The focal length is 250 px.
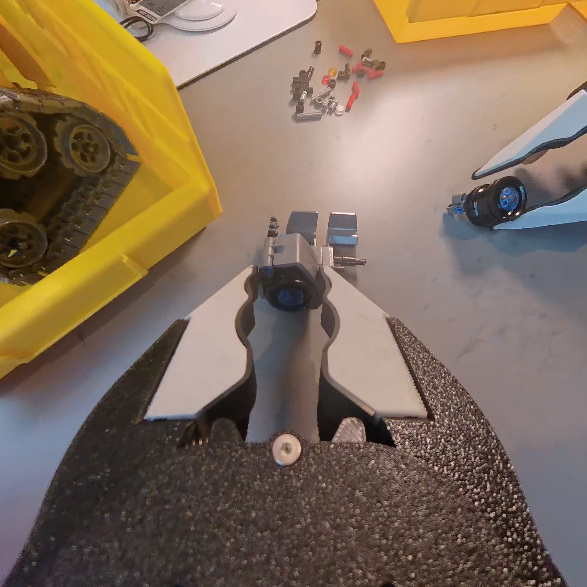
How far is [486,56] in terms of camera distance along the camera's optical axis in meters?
0.262

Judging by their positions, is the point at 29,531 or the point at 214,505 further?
the point at 29,531

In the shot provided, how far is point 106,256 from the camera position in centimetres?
13.0

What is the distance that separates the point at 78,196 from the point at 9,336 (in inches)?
4.69

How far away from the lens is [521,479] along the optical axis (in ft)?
0.488

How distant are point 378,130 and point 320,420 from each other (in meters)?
0.251

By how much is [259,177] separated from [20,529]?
0.270 metres

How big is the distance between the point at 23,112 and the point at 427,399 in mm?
241

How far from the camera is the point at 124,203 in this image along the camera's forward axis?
19.6 cm

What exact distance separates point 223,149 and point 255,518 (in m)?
0.248

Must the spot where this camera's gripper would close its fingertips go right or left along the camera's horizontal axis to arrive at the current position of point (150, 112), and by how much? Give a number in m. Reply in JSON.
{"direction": "left", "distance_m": 0.077}

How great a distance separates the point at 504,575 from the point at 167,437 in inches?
2.58

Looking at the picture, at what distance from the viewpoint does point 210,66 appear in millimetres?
242

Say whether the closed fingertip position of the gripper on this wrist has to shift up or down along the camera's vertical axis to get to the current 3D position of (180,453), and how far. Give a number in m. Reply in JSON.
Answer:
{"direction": "down", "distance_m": 0.048}

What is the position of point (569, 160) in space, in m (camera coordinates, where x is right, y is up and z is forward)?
(0.250, 0.121, 0.223)

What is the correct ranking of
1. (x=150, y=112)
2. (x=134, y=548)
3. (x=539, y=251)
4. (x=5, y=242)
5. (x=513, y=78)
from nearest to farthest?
(x=134, y=548), (x=150, y=112), (x=5, y=242), (x=539, y=251), (x=513, y=78)

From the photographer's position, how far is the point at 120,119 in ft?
0.573

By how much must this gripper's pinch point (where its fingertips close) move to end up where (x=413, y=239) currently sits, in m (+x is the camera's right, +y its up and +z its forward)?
(0.096, 0.028, 0.044)

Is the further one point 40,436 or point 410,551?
point 40,436

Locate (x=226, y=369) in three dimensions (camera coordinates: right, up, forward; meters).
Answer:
(-0.020, -0.023, 0.074)

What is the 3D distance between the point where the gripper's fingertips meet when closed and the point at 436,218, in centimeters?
13.6

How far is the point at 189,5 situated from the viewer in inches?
10.17

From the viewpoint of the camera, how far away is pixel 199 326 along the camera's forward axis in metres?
0.090

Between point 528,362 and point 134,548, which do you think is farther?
point 528,362

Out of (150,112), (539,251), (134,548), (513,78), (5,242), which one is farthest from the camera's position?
(513,78)

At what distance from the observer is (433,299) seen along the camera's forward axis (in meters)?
0.182

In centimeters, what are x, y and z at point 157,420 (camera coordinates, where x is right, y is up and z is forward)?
(-3.4, -3.2, 6.2)
